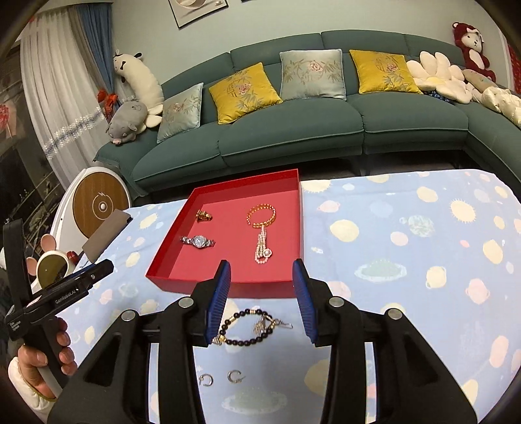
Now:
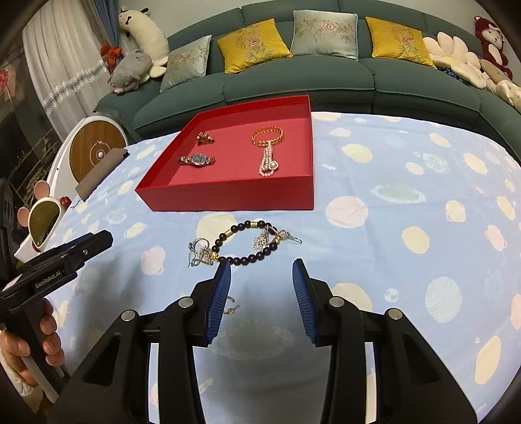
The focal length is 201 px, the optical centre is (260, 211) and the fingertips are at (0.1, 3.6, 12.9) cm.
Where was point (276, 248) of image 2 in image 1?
[272, 332]
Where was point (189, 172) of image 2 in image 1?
[191, 255]
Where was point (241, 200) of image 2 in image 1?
[241, 289]
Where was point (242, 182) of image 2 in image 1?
[241, 283]
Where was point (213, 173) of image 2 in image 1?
[213, 257]
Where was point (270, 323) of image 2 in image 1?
[268, 389]
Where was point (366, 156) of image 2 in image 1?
[353, 232]
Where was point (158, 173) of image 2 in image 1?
[164, 257]
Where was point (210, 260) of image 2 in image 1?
[219, 341]
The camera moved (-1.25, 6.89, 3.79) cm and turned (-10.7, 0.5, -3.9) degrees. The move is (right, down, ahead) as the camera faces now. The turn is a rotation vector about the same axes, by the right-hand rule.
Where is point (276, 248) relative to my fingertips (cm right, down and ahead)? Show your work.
Same point in image 1: (272, 332)
Lens distortion: too large to triangulate
Depth ≈ 19.5 cm
Right of the camera = (x - centre x) × depth / focal length = (276 - 260) × 19.5 / 201 = 1.6 cm
Down from the camera = (y - centre y) × depth / focal length = (248 - 211) × 19.5 / 201 = 3.6 cm
From the fingertips = (right, down, depth) - fingertips = (1.6, 3.6, 19.5) - (0.1, 3.6, 12.9) = (1.5, 0.0, 6.6) cm
Would closing now pinch that exact spot? no
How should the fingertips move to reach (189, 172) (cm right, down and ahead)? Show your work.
Same point in image 1: (191, 255)
Lens distortion: too large to triangulate
Depth ≈ 32.3 cm
Right of the camera ≈ -12.2 cm
Down from the camera ≈ -6.6 cm
From the fingertips = (right, down, depth) - fingertips = (-12.2, -6.6, 32.3) - (0.1, 3.6, 12.9) = (-12.3, -10.2, 19.4) cm
Would closing now pinch that exact spot? no
